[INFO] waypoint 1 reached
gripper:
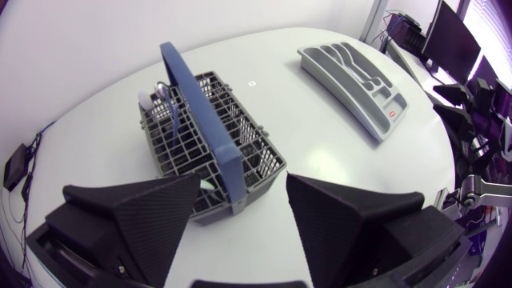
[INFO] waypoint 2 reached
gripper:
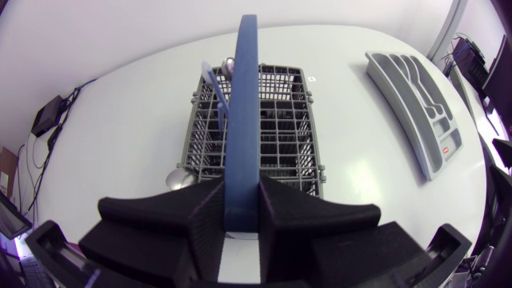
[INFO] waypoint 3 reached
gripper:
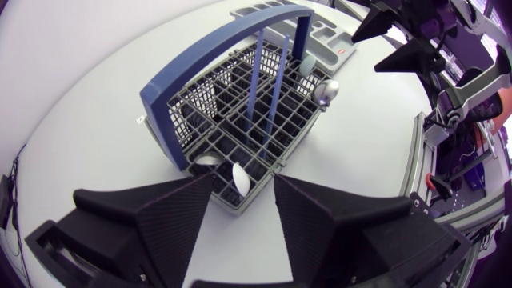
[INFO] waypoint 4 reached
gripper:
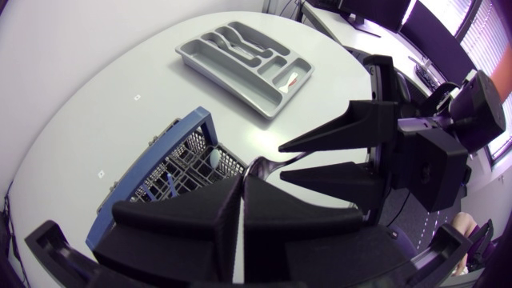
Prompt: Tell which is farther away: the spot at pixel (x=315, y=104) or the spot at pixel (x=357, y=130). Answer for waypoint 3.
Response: The spot at pixel (x=357, y=130).

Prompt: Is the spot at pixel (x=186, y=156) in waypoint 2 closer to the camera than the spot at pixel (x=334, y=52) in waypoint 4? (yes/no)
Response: Yes.

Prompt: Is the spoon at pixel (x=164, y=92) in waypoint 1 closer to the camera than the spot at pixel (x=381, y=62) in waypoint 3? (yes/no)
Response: No.

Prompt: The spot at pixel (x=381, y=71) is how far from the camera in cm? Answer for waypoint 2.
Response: About 33.8 centimeters.

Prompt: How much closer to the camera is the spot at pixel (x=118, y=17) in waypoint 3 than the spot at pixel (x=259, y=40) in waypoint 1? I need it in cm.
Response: 22.0 centimeters.

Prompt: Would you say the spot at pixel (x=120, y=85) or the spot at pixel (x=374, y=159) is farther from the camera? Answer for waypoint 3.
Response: The spot at pixel (x=120, y=85).

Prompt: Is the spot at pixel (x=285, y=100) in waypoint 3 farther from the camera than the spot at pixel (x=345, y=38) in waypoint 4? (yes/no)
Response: No.

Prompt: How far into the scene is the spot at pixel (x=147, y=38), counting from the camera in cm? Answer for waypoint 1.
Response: About 44.8 centimeters.

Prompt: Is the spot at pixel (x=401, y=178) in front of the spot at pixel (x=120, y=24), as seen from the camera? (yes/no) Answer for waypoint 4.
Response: Yes.

